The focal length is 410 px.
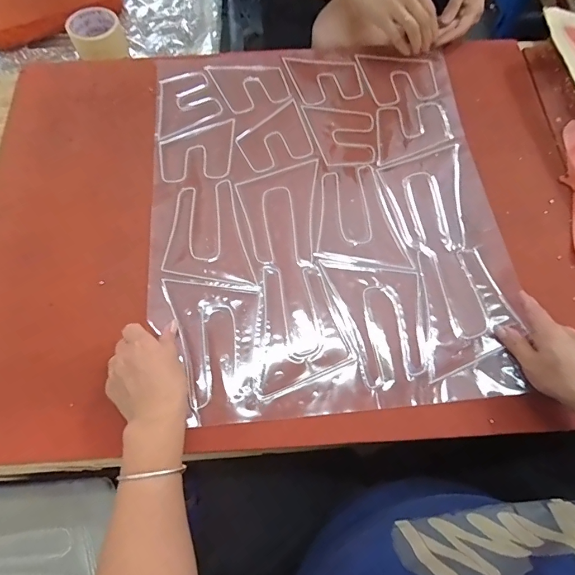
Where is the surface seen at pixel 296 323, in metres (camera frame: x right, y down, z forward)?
(0.011, 0.043, 0.482)

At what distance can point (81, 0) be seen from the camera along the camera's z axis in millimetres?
790

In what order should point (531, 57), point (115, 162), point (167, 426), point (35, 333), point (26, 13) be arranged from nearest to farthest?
point (167, 426) < point (35, 333) < point (115, 162) < point (531, 57) < point (26, 13)

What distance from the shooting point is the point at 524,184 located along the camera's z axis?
0.549 m

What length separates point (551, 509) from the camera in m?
0.296

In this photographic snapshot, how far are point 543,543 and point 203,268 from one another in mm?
419

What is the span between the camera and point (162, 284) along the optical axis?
0.500 meters

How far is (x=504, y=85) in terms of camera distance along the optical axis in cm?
61.6

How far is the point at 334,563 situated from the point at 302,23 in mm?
977

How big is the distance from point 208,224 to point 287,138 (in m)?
0.177

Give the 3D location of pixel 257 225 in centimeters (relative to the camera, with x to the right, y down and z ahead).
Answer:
(-3.9, -8.0, 53.0)

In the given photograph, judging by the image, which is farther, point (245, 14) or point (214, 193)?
point (245, 14)

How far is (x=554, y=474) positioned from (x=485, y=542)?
0.956 feet

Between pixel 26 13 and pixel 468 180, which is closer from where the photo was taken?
pixel 468 180

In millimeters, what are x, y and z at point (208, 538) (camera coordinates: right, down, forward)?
(-96, 304, 485)

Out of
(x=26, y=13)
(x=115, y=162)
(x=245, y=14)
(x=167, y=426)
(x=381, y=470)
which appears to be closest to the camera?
(x=167, y=426)

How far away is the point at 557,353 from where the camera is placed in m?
0.392

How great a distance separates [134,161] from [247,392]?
1.201ft

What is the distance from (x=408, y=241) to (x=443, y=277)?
0.063m

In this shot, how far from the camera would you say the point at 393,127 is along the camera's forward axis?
598 mm

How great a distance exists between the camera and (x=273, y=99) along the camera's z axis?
0.623 m

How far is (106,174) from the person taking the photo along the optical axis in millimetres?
569

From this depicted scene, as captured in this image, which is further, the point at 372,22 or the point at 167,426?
the point at 372,22
